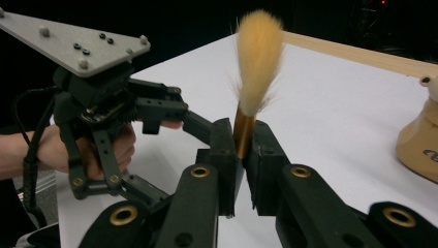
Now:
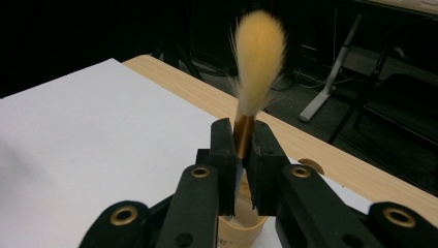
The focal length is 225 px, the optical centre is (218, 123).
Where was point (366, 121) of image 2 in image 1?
out of view
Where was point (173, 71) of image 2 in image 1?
[304, 38]
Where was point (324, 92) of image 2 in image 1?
out of view
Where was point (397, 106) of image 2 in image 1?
out of view
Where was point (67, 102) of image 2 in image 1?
[212, 62]
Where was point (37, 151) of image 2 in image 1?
[198, 95]
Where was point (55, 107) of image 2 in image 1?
[203, 66]
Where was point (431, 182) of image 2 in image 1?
out of view
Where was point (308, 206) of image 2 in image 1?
on the gripper
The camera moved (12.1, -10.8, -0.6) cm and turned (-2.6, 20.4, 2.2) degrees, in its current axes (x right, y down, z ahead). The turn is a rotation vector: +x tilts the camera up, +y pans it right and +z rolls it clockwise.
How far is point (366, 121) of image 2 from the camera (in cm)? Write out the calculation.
In image 1: out of view, so can't triangulate
Estimated depth ≈ 146.7 cm
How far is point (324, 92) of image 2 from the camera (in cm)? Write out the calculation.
In image 1: out of view, so can't triangulate
Estimated depth ≈ 159.3 cm
